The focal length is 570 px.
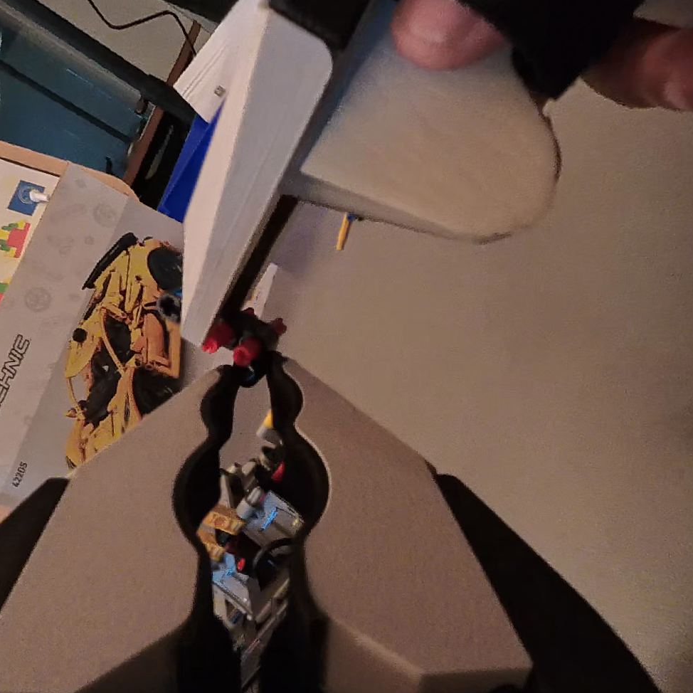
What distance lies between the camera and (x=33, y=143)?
166.45 inches

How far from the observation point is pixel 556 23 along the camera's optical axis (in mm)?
93

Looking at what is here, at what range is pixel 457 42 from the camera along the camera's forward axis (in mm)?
98

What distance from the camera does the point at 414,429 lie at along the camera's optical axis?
0.25 meters

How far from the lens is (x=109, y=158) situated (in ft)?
13.39

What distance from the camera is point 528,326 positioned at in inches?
8.79

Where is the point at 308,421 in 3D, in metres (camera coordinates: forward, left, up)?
(0.109, 0.008, -0.015)

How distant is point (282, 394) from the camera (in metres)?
0.12

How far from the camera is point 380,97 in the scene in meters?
0.11

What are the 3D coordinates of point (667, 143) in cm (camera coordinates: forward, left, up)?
(21.4, -10.0, 6.2)

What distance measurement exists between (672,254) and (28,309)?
0.40m

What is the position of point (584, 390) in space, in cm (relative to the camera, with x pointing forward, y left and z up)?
(18.9, -7.1, -1.6)

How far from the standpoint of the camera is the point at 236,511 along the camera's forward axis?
236 mm
